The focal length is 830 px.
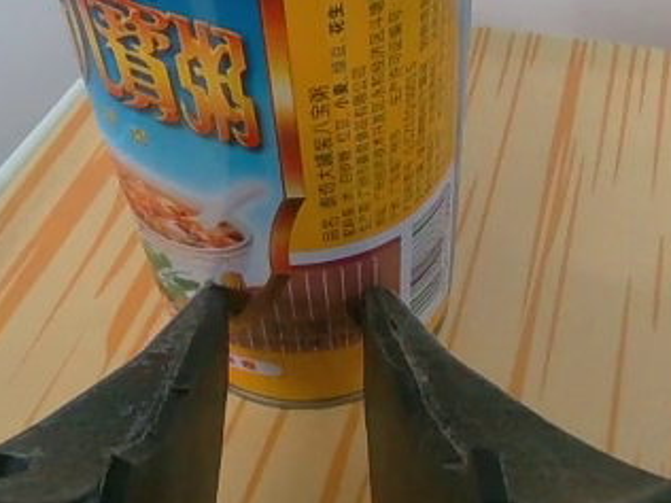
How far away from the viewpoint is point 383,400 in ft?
0.356

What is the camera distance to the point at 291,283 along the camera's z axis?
0.137 meters

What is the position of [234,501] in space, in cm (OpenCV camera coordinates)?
(-1.9, 4.6, 15.5)

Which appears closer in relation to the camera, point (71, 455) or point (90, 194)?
point (71, 455)

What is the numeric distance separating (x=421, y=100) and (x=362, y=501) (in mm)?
79

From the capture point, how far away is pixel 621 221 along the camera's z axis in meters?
0.192

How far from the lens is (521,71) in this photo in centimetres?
22.8

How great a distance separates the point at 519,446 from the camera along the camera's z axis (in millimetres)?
82

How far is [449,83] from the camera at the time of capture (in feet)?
0.416

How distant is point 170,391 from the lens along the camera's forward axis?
96 millimetres

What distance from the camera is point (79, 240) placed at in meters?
0.199

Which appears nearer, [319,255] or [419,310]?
[319,255]

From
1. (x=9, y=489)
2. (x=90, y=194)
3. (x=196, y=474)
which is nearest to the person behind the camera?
(x=9, y=489)

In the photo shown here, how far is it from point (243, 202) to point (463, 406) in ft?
0.155

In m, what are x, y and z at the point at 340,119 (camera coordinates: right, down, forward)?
(0.001, -0.018, 0.114)

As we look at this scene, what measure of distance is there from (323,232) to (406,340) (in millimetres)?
24

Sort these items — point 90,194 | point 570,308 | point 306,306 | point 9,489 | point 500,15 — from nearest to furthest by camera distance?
point 9,489, point 306,306, point 570,308, point 90,194, point 500,15

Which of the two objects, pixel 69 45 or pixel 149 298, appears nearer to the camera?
pixel 149 298

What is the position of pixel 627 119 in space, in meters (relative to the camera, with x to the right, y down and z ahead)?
(0.075, -0.034, 0.214)

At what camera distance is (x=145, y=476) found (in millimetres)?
71

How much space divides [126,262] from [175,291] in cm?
5.0

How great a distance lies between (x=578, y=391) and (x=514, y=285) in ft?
0.092
